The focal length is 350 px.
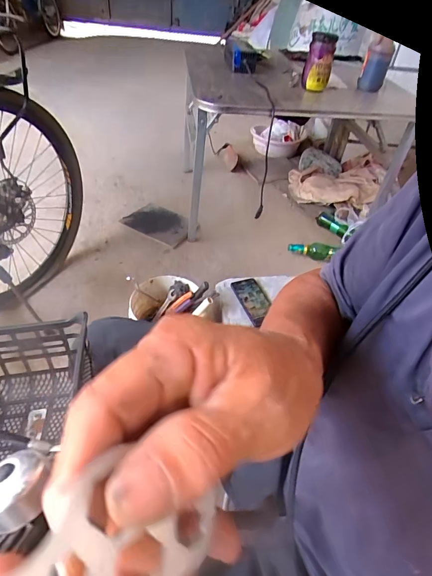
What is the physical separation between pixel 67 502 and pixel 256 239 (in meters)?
1.428

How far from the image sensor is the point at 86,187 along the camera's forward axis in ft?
5.394

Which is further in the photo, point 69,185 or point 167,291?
point 69,185

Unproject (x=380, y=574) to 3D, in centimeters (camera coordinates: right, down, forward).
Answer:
(12.6, 21.9, 26.9)

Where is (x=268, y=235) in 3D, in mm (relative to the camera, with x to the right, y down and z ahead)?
(222, -224, 1492)

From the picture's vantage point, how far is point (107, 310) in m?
1.074

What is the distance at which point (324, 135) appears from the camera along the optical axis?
198.9 cm

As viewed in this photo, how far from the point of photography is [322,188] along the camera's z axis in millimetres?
1525

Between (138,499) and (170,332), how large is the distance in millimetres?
56

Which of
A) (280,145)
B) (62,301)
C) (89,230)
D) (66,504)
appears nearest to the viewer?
(66,504)

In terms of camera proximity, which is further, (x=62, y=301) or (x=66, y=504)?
(x=62, y=301)

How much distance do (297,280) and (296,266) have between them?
112.5 centimetres

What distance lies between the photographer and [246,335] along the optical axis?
14.6cm

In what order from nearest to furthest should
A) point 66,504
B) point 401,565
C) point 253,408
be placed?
point 66,504
point 253,408
point 401,565

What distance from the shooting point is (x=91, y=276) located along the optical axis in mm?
1279

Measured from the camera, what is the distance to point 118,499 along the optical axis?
3.66 inches

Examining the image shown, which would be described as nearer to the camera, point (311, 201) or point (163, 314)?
point (163, 314)

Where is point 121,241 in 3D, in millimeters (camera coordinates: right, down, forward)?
(-391, -191, 1463)

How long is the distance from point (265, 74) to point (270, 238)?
59.3 cm

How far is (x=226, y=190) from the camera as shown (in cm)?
161.0

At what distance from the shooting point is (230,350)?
13.7 centimetres

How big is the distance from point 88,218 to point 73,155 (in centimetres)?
37.0

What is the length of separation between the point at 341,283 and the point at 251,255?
112.6cm
